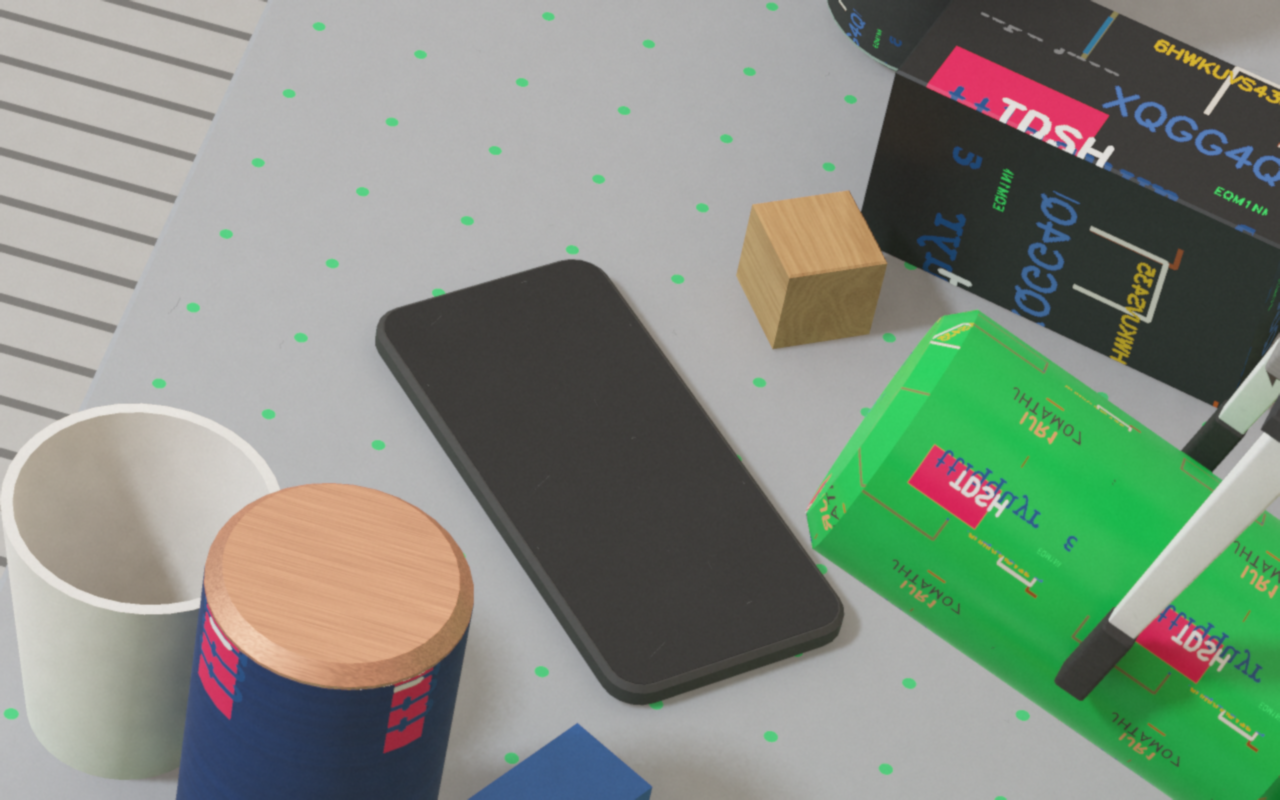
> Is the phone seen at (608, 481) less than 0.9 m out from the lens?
No.
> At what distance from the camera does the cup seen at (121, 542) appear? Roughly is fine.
About 1.3 m.
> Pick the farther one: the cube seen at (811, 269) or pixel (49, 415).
Pixel (49, 415).
